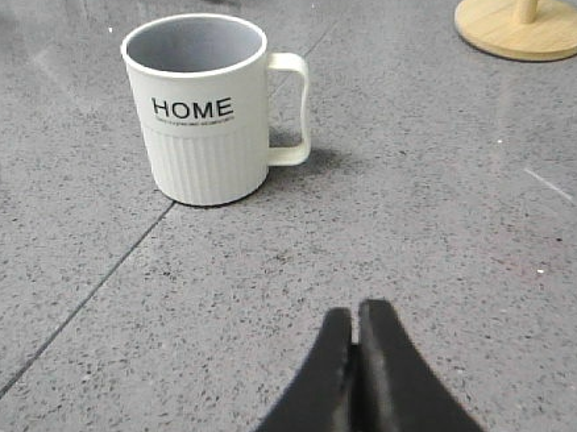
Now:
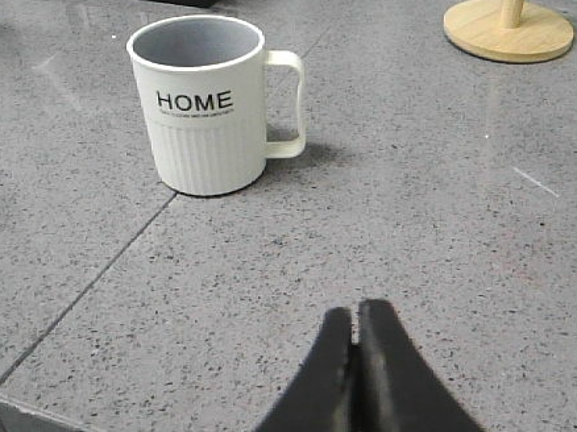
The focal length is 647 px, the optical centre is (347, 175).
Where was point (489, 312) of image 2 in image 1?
[503, 337]
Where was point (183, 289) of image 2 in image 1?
[180, 309]
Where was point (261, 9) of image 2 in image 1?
[264, 1]
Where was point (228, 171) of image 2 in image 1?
[228, 181]
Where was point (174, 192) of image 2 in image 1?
[171, 202]
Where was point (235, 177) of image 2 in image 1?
[235, 186]
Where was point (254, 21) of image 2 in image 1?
[257, 15]
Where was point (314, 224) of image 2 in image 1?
[318, 238]
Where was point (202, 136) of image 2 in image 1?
[200, 144]
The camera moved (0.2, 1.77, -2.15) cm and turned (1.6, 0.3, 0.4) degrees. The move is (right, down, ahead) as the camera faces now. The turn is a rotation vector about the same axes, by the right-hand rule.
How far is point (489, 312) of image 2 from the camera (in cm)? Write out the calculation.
Match in image 1: (503, 337)
Lens distortion: small
Without the rotation = (503, 337) rotated by (-1.6, -0.3, -0.4) degrees = (502, 355)
Disparity in y = 355 - 312 = 43 px
Pixels from centre = 355 - 175 = 180 px
Depth = (focal length * move down - pixels from centre * move ahead) / disparity = (647 * 1.77 - 180 * (-2.15)) / 43 = (1145.19 - (-387)) / 43 = 1532.19 / 43 = 35.6 cm
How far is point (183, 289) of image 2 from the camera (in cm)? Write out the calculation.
Match in image 1: (180, 309)
Lens distortion: small
Without the rotation = (180, 309) rotated by (-1.6, -0.3, -0.4) degrees = (176, 329)
Disparity in y = 329 - 289 = 40 px
Pixels from centre = 329 - 175 = 154 px
Depth = (focal length * move down - pixels from centre * move ahead) / disparity = (647 * 1.77 - 154 * (-2.15)) / 40 = (1145.19 - (-331.1)) / 40 = 1476.29 / 40 = 36.9 cm
